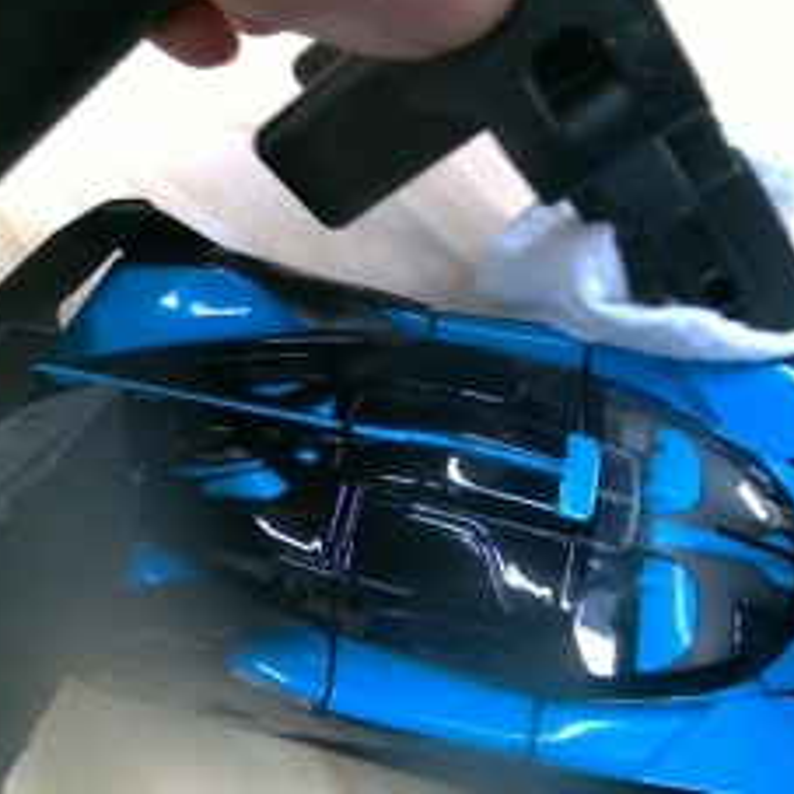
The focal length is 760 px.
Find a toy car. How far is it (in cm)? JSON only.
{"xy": [480, 512], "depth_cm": 8.8}
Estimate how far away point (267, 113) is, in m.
0.189
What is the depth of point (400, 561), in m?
0.088
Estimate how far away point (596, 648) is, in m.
0.086
